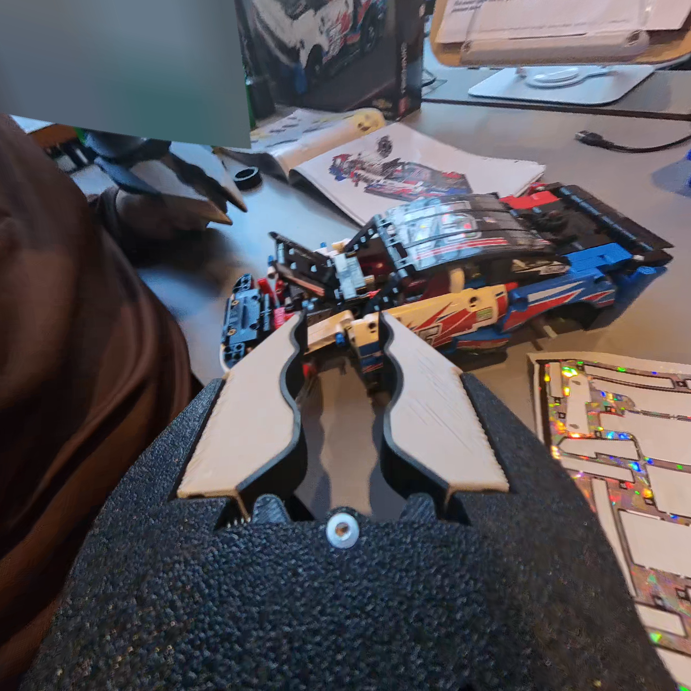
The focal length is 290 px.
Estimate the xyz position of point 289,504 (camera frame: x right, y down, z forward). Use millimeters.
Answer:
(-34, 95, 175)

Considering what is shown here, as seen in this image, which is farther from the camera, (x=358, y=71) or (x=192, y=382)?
(x=358, y=71)

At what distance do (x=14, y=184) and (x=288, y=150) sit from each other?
310 millimetres

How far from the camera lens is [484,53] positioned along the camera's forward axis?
15.86 inches

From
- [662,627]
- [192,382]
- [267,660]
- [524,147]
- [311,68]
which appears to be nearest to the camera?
[267,660]

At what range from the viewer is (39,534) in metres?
0.164

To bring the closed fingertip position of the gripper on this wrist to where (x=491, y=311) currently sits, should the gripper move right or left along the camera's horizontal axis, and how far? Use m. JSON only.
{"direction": "right", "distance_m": 0.091}

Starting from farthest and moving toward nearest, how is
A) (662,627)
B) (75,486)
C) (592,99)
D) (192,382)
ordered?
(592,99)
(192,382)
(75,486)
(662,627)

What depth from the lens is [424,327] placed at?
180 mm

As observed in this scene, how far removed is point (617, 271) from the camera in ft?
0.587

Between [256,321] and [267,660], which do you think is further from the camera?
[256,321]

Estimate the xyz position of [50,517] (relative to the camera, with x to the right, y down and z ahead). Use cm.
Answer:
(-16.9, 9.9, 16.6)

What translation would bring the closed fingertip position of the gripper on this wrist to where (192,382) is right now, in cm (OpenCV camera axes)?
(-12.7, 4.5, 8.8)

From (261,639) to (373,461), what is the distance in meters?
0.142

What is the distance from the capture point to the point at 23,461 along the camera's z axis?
15.7 cm

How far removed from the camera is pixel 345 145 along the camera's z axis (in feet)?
1.393

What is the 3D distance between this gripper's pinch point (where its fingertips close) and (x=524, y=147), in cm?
39.5

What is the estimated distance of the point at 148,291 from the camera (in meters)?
0.269

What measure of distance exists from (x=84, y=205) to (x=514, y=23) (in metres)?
0.552

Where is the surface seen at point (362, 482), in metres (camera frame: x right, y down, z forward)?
(0.010, 0.081, 0.170)

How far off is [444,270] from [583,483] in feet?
0.444

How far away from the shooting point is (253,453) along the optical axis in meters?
0.069

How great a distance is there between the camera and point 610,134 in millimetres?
353

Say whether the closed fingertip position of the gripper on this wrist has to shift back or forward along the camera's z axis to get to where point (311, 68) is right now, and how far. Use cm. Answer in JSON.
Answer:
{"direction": "forward", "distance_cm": 39.5}

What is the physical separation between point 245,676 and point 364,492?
0.139 m

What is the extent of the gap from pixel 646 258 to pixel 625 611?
8.03 inches

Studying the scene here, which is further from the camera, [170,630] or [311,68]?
[311,68]
